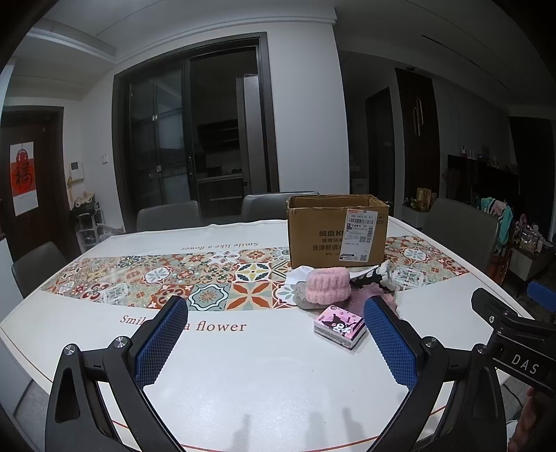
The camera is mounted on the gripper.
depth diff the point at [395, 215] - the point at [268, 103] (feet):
4
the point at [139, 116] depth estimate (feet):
5
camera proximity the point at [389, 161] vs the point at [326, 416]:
point at [326, 416]
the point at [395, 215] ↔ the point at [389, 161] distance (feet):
3
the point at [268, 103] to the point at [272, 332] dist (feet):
5
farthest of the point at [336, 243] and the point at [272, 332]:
point at [336, 243]
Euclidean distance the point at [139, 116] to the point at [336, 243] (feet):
7
